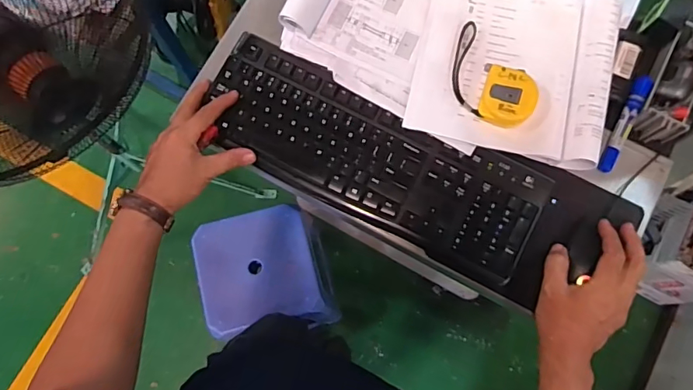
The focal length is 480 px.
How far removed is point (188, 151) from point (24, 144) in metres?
0.427

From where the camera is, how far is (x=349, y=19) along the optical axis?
642 millimetres

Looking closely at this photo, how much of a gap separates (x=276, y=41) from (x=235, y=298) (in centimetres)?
66.8

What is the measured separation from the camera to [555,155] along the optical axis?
1.937ft

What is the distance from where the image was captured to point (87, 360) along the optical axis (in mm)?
479

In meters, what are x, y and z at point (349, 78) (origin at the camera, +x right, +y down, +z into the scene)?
(0.004, -0.151, 0.624)

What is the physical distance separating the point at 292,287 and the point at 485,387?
90.3 cm

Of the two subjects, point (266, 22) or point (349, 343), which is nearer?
point (266, 22)

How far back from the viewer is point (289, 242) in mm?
1118

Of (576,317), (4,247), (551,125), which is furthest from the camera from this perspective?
(4,247)

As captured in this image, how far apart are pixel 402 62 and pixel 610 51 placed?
262mm

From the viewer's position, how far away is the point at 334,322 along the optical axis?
161.4 centimetres

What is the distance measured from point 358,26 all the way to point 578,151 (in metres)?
0.322

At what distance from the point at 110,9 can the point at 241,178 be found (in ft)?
2.642

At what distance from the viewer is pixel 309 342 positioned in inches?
61.28

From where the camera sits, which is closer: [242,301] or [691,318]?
[242,301]

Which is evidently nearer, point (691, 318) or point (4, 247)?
point (691, 318)

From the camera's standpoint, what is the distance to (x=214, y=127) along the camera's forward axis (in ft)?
1.974

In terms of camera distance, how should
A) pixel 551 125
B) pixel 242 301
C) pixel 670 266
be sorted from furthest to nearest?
1. pixel 670 266
2. pixel 242 301
3. pixel 551 125

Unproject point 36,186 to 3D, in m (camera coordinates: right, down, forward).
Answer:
(-1.142, -0.030, 1.768)

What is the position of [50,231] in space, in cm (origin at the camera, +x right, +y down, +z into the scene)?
(-110.4, 13.5, 179.1)

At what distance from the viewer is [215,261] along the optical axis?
44.84 inches

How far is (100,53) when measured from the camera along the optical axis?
3.410ft
